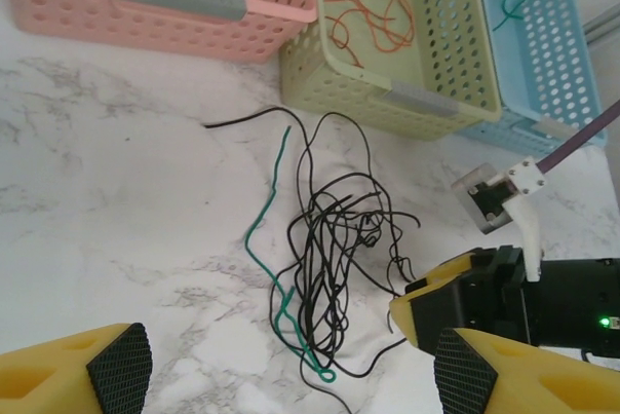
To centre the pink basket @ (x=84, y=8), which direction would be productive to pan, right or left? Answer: left
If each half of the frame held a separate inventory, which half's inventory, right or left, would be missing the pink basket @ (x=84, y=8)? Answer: right
